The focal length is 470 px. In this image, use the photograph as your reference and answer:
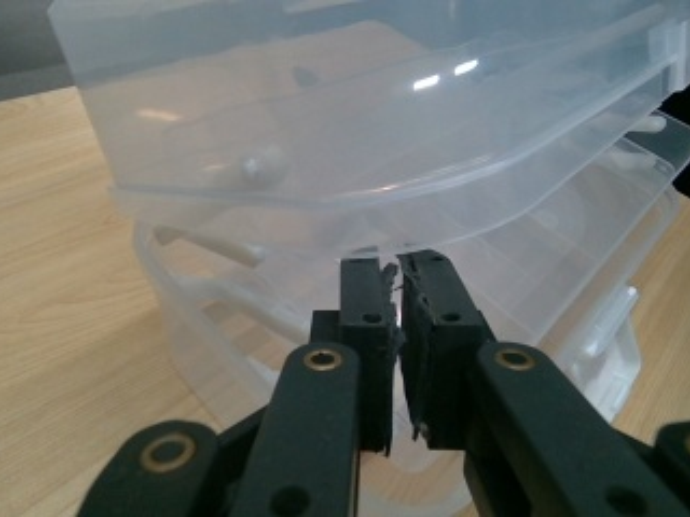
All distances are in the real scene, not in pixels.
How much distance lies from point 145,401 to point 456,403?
231mm

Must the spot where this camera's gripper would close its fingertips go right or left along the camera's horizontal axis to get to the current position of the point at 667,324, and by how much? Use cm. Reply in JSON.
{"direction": "right", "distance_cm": 25.5}

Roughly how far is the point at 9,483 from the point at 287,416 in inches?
9.50

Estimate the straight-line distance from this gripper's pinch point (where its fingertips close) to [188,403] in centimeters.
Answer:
19.7

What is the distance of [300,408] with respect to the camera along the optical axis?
6.2cm

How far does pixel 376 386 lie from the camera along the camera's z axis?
0.081 meters

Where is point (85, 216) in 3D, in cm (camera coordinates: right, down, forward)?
(-19.2, -3.1, 34.4)

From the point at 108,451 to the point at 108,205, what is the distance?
0.190m

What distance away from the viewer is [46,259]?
312 mm

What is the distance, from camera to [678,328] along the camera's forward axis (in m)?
0.382

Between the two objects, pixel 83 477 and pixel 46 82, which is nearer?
pixel 83 477

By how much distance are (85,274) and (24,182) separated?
0.359 feet

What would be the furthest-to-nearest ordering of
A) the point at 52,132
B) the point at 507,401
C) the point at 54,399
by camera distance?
the point at 52,132 → the point at 54,399 → the point at 507,401

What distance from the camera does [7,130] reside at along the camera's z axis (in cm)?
38.9

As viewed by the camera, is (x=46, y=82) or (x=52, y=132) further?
(x=46, y=82)

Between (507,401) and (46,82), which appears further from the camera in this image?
(46,82)

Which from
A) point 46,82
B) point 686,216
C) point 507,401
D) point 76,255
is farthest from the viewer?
point 46,82

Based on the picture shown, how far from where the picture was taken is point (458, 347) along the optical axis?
7.9cm

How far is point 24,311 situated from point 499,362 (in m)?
0.306

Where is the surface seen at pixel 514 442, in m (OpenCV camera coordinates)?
(0.022, 0.024, 0.060)

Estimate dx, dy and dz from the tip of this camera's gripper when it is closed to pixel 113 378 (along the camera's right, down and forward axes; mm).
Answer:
(-143, 61, 155)

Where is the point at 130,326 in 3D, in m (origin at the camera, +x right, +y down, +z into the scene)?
(-0.134, 0.042, 0.291)

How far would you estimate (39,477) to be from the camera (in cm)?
22.8

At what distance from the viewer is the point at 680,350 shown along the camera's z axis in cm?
36.5

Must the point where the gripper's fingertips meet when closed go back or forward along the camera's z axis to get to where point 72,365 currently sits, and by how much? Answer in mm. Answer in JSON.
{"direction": "forward", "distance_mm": 155}

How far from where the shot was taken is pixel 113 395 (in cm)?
26.2

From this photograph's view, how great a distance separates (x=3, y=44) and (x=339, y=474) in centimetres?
193.4
